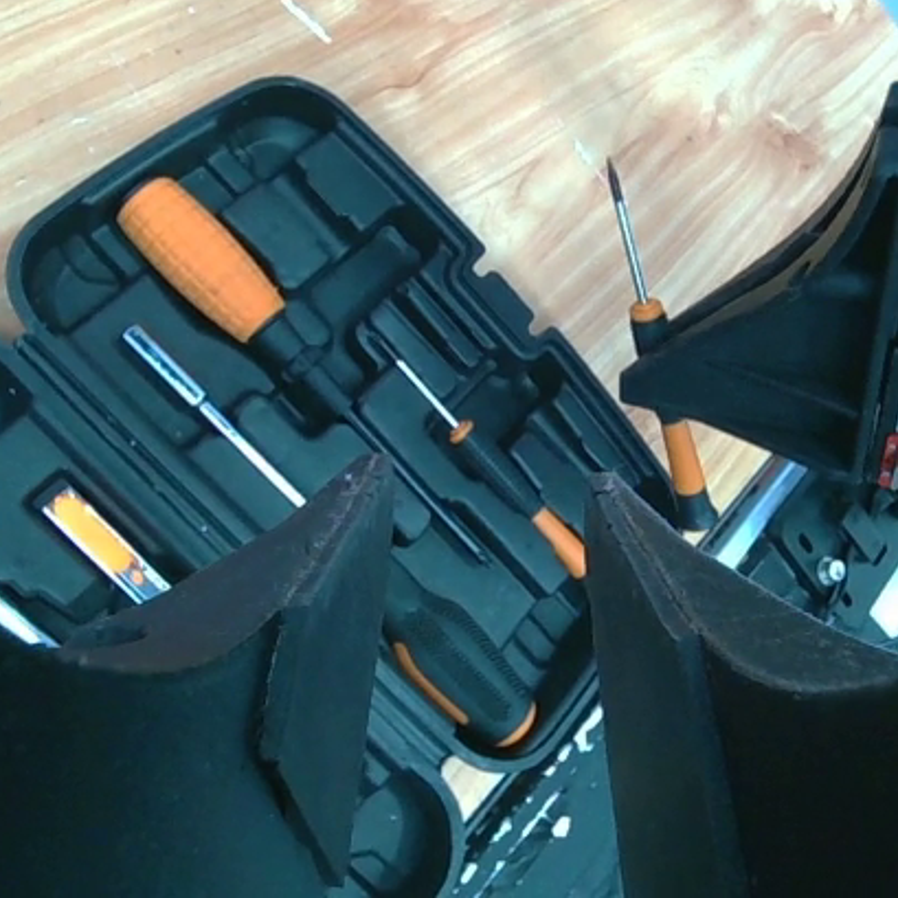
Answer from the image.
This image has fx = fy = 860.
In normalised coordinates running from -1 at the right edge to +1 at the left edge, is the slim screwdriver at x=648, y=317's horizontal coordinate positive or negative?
Negative.

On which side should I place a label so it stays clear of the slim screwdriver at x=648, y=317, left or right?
Left.

